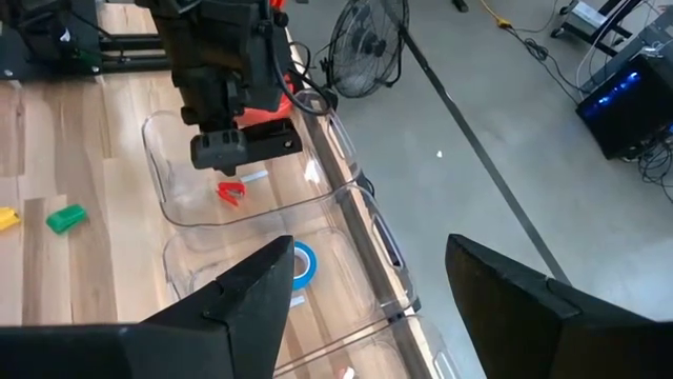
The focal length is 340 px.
Of the pair the point at (445, 125) and the point at (115, 117), the one farther out is the point at (445, 125).
Of the pair the small red staple remover at (230, 190) and the point at (617, 45), the one farther out is the point at (617, 45).
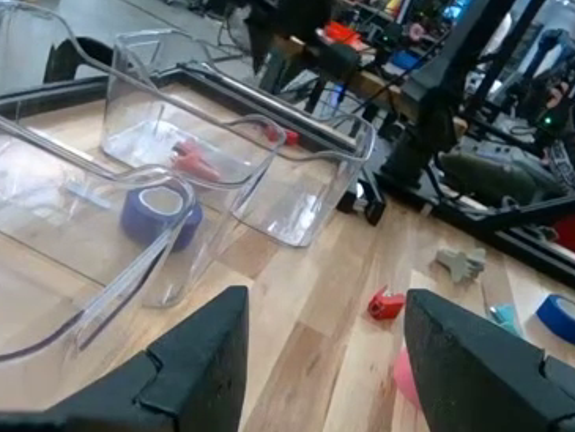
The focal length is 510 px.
Of the pair the point at (515, 341) and the point at (137, 13), the one farther out is the point at (137, 13).
Of the pair the point at (8, 347) and the point at (57, 59), the one farther out is the point at (57, 59).
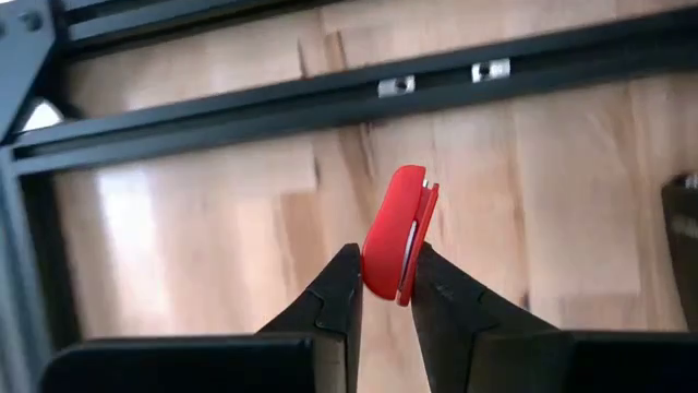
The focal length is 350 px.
Of the pair the red staple remover at (398, 234) and the point at (43, 159), the one farther out is the point at (43, 159).
Of the pair the point at (9, 288) and the point at (481, 28), the one farther out is the point at (9, 288).
